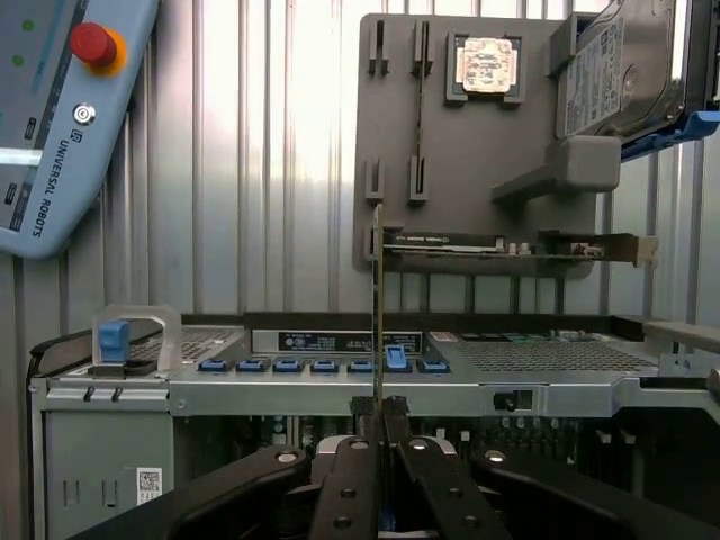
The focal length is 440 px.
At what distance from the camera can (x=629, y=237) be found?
0.27m

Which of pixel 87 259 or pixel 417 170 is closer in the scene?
pixel 417 170

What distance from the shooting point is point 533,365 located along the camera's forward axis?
0.864 ft

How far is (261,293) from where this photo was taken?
386mm

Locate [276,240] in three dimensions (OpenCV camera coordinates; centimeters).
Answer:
(-7.1, -3.1, 38.5)

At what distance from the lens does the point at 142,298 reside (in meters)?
0.39

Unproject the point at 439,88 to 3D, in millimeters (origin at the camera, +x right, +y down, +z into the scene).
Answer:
(68, -158, 373)

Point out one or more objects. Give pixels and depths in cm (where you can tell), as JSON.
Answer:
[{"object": "ram", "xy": [377, 305]}, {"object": "metal bracket", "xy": [623, 249], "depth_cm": 27.6}, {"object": "red button", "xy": [92, 44], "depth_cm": 32.1}, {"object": "square silver processor chip", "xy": [487, 62], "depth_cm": 35.9}, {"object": "ribbed metal table", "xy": [249, 169], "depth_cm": 38.2}, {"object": "silver hard drive", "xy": [626, 73], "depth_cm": 27.3}]

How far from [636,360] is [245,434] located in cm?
26.1

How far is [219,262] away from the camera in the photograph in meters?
0.39

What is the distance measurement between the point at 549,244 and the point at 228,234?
0.27m

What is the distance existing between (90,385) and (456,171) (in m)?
0.30

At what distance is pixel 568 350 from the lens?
0.31 meters

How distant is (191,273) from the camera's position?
0.39 m

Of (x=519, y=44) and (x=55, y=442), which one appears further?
(x=519, y=44)

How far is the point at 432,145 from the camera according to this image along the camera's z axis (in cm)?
37.5

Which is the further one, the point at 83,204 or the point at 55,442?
the point at 83,204

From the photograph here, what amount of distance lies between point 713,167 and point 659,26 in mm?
207
